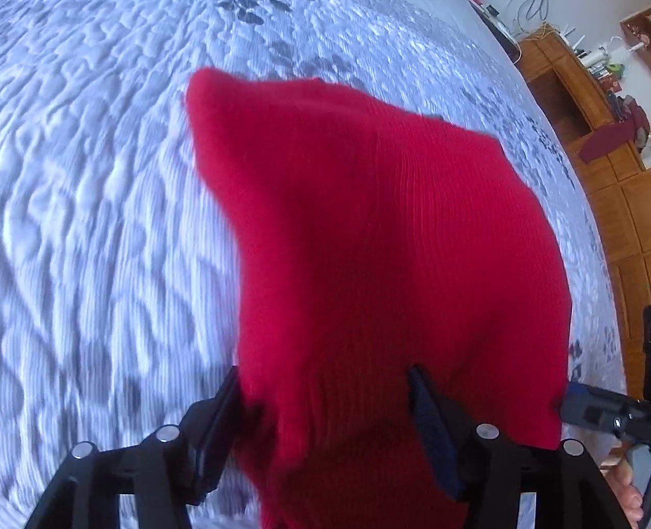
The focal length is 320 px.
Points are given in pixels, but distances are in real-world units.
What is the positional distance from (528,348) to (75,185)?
25.8cm

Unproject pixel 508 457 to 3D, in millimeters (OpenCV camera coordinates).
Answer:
(46, 47, 57)

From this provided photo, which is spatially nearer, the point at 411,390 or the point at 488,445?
the point at 488,445

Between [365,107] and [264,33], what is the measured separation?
13.0 centimetres

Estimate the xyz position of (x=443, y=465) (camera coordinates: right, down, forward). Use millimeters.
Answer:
(33, 55, 69)

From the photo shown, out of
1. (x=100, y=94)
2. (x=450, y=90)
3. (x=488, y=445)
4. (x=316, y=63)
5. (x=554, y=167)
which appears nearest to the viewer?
(x=488, y=445)

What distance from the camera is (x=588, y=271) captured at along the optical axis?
369 mm

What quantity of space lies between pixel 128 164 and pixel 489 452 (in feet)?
0.598

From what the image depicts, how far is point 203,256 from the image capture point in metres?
0.129

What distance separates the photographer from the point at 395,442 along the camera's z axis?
0.112 m

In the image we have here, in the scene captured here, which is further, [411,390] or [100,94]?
[100,94]

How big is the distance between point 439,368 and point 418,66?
1.074 feet

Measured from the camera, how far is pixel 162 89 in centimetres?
15.2

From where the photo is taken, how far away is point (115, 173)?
12.3 centimetres

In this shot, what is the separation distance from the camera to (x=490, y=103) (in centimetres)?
36.1

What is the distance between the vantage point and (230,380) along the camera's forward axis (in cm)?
10.0

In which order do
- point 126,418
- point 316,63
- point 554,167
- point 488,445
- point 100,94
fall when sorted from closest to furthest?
point 488,445, point 126,418, point 100,94, point 316,63, point 554,167

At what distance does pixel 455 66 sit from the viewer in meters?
0.358

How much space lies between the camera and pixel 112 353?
0.320ft

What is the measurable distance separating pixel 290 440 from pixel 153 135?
0.158 m

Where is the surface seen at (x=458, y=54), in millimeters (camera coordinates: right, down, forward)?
(213, -347, 393)

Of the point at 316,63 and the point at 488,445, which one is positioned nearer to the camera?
the point at 488,445

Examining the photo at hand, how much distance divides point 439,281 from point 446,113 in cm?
22.3
